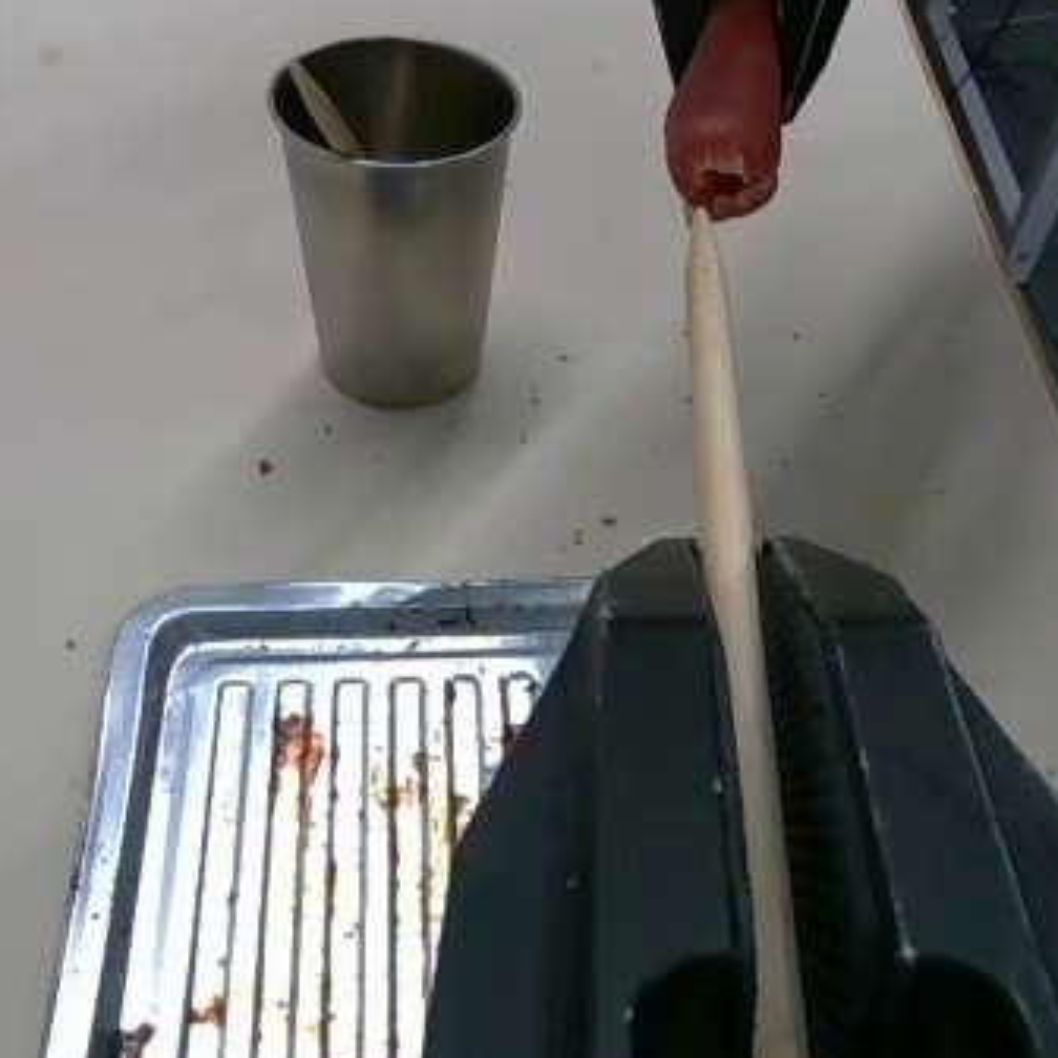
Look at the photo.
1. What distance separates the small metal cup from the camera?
around 289 millimeters
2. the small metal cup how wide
around 49 millimeters
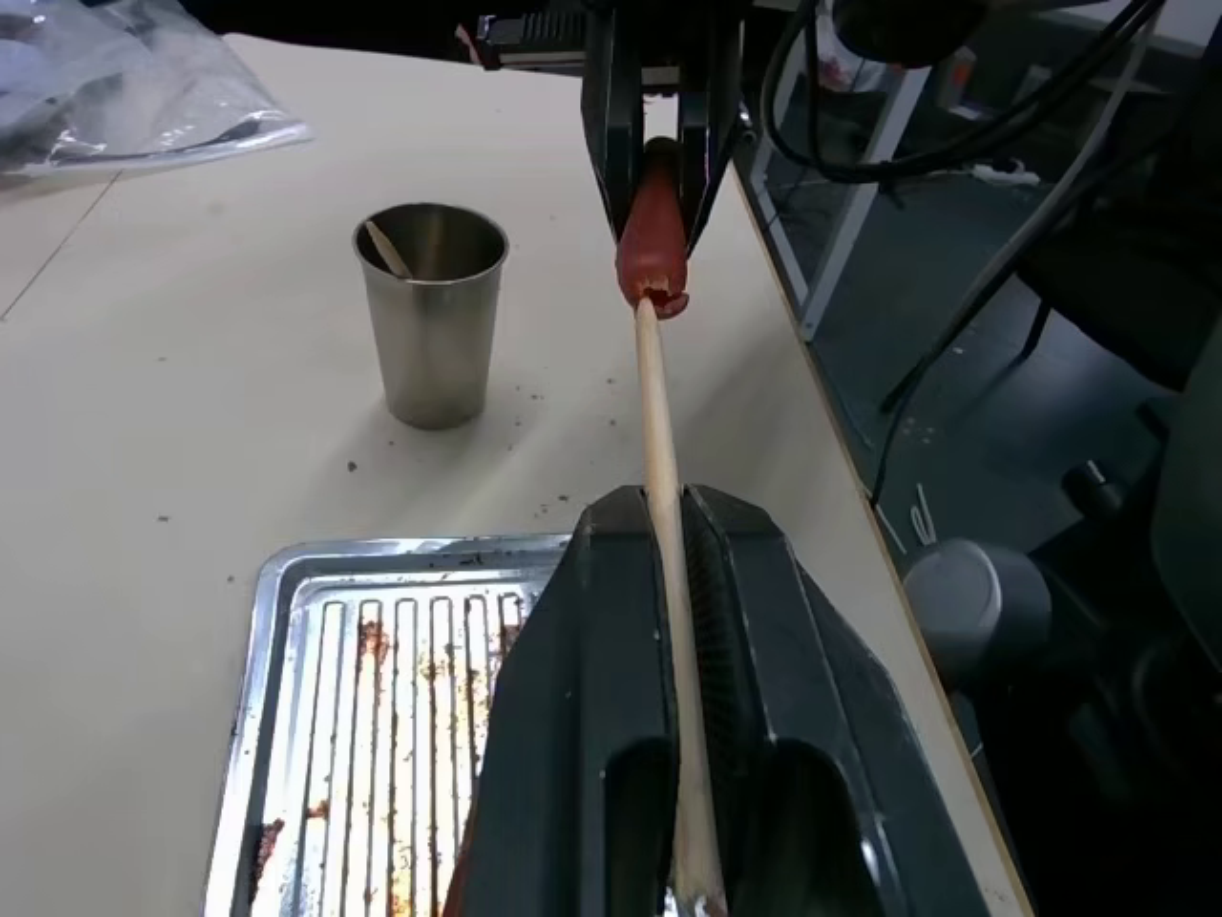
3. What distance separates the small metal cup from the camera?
around 287 millimeters
